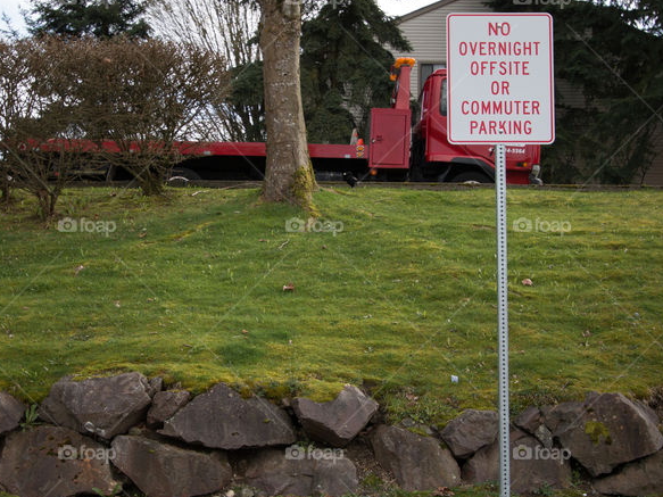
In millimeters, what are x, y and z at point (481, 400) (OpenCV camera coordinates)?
(1268, 1293, 6714)

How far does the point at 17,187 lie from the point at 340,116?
1402 centimetres

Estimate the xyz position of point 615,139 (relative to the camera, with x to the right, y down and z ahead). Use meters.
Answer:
(8.29, -3.19, 23.36)

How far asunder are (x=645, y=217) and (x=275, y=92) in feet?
18.1

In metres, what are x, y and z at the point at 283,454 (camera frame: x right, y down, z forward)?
(-0.39, 1.68, 6.38)

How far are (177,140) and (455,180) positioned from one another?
6189 millimetres

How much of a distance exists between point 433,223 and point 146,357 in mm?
5130

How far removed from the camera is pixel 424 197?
12726mm

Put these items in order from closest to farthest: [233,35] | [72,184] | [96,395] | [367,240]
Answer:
[96,395] < [367,240] < [72,184] < [233,35]

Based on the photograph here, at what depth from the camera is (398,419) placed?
654 centimetres

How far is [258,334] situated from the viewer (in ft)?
24.6

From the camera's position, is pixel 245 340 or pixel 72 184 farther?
pixel 72 184

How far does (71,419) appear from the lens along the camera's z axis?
632cm

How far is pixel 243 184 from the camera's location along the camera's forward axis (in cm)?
1410

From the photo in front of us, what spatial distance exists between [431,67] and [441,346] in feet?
65.5

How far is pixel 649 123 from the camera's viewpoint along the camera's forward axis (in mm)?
22950

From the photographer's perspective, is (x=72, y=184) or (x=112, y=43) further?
(x=72, y=184)

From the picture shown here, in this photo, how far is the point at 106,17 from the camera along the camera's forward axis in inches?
1023

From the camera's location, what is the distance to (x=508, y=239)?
33.0 ft

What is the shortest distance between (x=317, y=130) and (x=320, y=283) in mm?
15619

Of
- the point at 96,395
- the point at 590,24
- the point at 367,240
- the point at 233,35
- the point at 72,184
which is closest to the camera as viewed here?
the point at 96,395

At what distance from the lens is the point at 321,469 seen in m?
6.29

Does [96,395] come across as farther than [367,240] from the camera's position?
No
